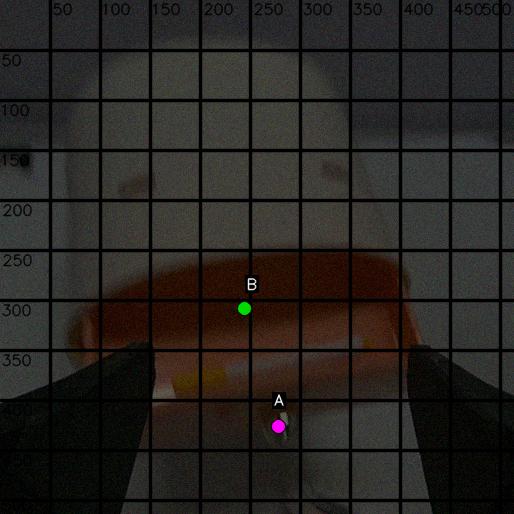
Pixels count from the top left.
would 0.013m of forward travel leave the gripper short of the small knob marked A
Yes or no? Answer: yes
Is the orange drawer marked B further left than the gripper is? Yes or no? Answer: yes
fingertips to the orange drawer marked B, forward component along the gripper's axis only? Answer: around 0.110m
